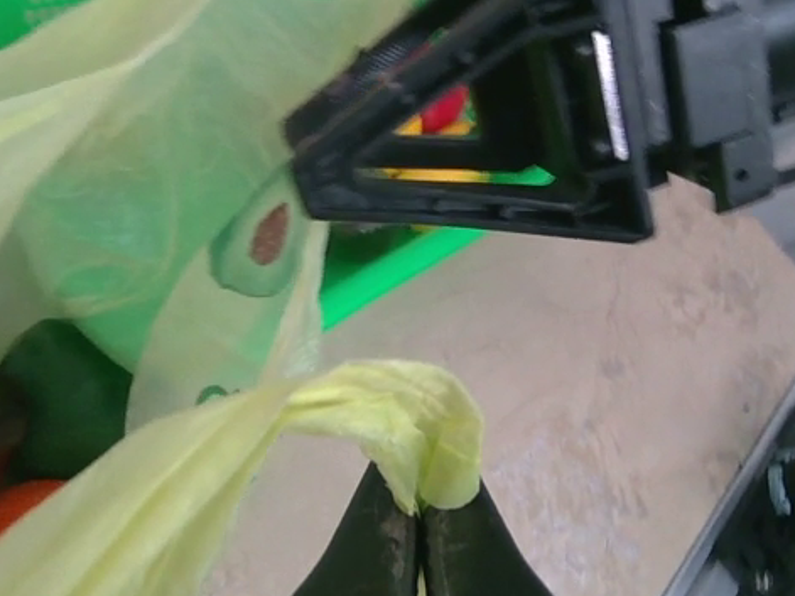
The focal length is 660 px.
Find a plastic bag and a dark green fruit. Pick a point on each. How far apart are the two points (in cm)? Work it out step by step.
Plastic bag: at (162, 179), depth ~ 24.5 cm
Dark green fruit: at (70, 390), depth ~ 26.4 cm
Gap across the image ~ 9.5 cm
Depth gap = 26.4 - 24.5 = 1.9 cm
Straight-line distance = sqrt(gap across the image**2 + depth gap**2) = sqrt(9.5**2 + 1.9**2) = 9.7 cm
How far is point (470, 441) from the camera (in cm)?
8.2
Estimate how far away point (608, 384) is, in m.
0.492
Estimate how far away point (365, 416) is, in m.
0.088
